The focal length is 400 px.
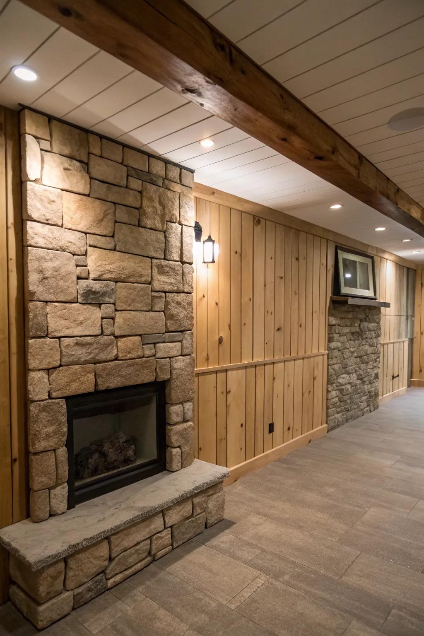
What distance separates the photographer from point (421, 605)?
1957mm

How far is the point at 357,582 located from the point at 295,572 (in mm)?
326

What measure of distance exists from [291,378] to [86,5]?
368 cm

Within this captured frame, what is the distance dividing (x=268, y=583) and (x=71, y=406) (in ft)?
4.63

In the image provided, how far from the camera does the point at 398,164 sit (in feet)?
8.82

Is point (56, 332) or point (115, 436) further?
point (115, 436)

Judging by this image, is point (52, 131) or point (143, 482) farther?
point (143, 482)

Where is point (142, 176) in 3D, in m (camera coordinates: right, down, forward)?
(-0.44, -0.88, 2.51)

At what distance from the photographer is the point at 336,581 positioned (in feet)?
7.02

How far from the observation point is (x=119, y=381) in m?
2.38

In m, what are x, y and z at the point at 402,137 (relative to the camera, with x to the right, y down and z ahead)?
(1.08, -1.02, 2.27)

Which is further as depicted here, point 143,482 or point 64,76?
point 143,482

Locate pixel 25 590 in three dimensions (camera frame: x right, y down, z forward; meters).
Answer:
(-0.88, 1.29, 1.90)

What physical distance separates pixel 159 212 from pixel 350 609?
2411mm

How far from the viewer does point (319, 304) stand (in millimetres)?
4699

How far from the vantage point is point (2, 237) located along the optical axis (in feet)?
6.52

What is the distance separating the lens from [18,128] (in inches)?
79.6

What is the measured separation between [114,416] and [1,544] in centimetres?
94

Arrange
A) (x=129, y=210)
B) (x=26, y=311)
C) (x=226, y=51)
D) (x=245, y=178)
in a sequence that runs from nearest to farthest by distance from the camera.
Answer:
(x=226, y=51) → (x=26, y=311) → (x=129, y=210) → (x=245, y=178)

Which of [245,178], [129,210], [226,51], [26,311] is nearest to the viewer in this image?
[226,51]

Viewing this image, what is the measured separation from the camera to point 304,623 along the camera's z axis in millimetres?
1839

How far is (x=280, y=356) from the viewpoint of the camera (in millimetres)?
4082

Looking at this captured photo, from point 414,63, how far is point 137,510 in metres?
2.47
